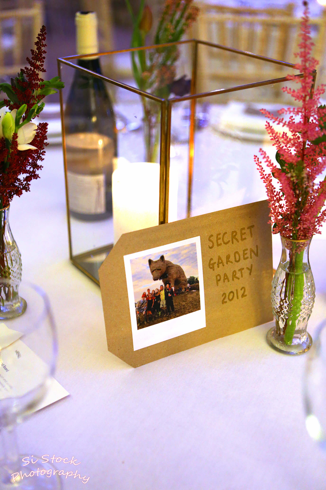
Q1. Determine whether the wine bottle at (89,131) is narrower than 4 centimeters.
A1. no

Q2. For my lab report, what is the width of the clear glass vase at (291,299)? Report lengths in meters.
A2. 0.05 meters

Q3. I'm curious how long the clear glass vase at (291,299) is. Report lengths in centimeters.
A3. 13 centimeters

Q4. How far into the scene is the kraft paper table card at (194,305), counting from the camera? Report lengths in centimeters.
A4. 88 centimeters

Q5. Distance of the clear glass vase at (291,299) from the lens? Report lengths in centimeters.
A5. 86 centimeters

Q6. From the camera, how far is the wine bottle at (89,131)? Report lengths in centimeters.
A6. 109 centimeters

